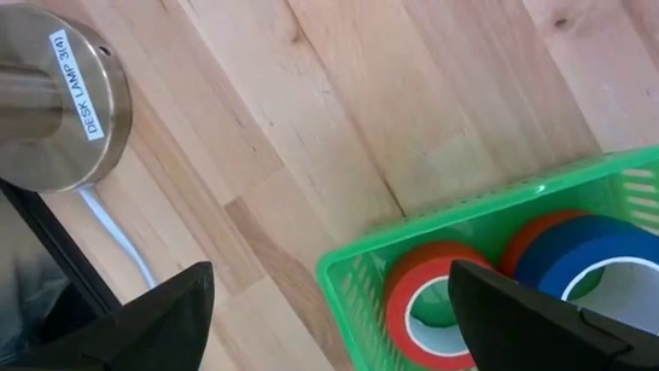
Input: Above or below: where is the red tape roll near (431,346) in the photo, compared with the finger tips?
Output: Below.
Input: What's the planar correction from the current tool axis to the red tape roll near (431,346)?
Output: Right by 0.051 meters, down by 0.072 meters.
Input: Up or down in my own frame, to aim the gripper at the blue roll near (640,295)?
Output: Down.
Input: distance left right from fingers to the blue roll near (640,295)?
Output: Right by 0.129 meters.
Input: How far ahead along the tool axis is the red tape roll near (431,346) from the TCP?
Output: ~0.062 meters.
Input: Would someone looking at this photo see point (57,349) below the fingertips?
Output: Yes.
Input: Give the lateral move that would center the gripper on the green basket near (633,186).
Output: Right by 0.140 meters.
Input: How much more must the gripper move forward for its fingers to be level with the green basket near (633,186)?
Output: ~0.077 meters.
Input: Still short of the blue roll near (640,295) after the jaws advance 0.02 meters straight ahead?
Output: Yes.
